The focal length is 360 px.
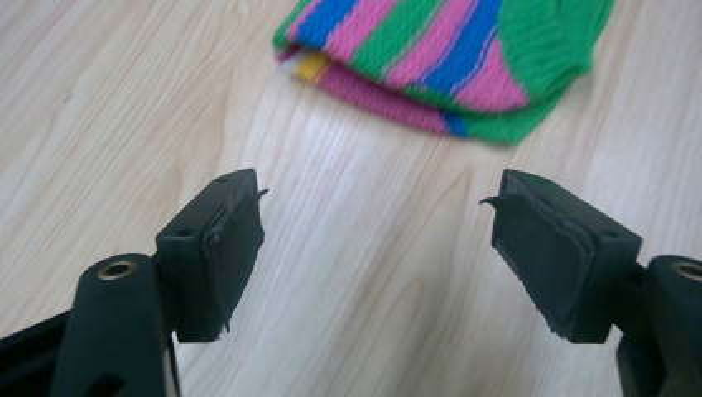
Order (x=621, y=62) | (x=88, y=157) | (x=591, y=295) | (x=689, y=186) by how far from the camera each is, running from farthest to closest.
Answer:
(x=88, y=157), (x=621, y=62), (x=689, y=186), (x=591, y=295)

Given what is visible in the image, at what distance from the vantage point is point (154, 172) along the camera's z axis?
181 millimetres

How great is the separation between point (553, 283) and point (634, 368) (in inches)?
0.79

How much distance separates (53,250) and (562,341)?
0.227 metres

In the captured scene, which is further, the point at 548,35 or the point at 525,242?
the point at 548,35

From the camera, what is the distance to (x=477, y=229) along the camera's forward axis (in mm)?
142

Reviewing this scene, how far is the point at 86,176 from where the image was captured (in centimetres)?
18.9

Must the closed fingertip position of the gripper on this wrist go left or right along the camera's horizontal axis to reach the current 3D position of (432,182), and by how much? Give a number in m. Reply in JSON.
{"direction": "right", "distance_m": 0.025}

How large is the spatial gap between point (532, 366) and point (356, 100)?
0.130 metres

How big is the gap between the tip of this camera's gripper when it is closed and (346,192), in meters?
0.047

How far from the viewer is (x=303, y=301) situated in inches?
5.67

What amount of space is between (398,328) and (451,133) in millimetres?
84

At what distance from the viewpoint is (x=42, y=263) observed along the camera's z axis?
6.84 inches

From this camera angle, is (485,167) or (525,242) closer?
(525,242)

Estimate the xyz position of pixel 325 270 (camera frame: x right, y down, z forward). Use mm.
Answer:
(-11, 29, 147)

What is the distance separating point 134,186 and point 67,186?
42 millimetres

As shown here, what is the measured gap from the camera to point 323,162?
0.539 feet

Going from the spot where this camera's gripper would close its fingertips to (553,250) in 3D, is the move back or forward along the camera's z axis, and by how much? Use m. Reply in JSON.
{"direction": "back", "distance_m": 0.032}

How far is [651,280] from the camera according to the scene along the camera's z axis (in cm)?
6.4

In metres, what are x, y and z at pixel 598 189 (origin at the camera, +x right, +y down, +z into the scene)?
(0.096, -0.004, 0.138)

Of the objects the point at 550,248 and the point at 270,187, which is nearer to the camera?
the point at 550,248

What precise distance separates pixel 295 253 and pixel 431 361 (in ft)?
0.220

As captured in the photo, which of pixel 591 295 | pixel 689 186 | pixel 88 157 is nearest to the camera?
pixel 591 295

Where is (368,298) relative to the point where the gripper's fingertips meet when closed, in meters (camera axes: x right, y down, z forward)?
(-0.003, 0.037, 0.028)

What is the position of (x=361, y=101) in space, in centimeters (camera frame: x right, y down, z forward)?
(0.5, -4.6, 17.0)

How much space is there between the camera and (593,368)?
119mm

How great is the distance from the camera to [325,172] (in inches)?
6.40
